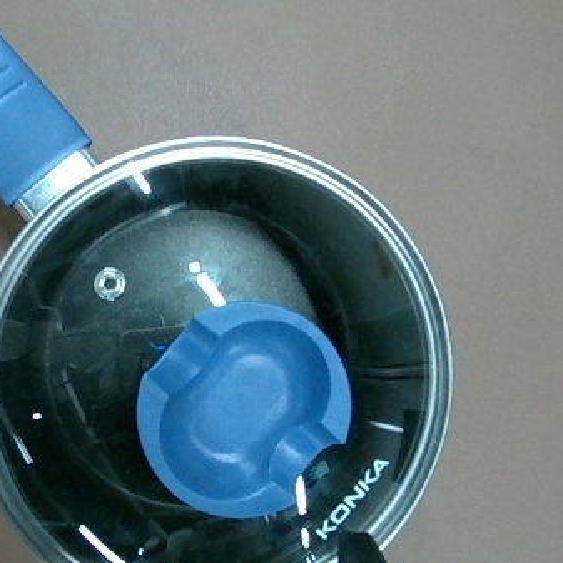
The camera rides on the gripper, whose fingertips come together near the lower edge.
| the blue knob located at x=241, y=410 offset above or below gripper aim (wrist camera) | Up by 3 centimetres |
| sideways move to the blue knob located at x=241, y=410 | Right by 2 centimetres |
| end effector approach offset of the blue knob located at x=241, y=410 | 2 centimetres |
